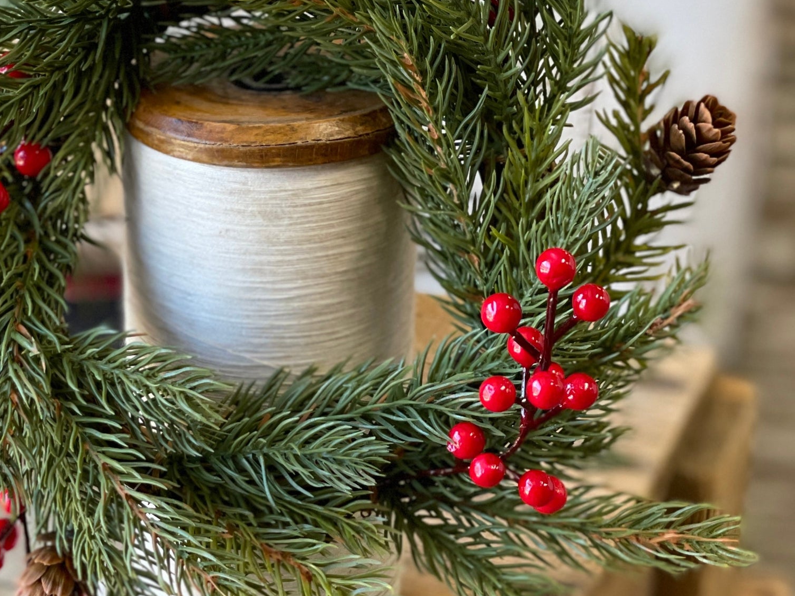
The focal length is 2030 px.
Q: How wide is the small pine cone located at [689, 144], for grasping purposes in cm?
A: 2.8 centimetres
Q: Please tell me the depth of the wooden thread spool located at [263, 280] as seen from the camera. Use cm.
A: 58.1 centimetres
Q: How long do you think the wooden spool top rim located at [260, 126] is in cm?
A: 7.4 centimetres
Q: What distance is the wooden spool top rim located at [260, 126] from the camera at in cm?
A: 56.9 centimetres
